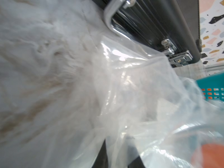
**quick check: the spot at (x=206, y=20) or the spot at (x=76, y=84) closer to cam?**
spot at (x=76, y=84)

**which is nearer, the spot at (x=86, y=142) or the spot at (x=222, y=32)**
spot at (x=86, y=142)

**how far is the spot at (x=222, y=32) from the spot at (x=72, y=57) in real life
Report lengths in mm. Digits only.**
578

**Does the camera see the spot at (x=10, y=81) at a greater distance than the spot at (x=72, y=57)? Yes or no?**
no

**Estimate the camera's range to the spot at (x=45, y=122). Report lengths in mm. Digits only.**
78

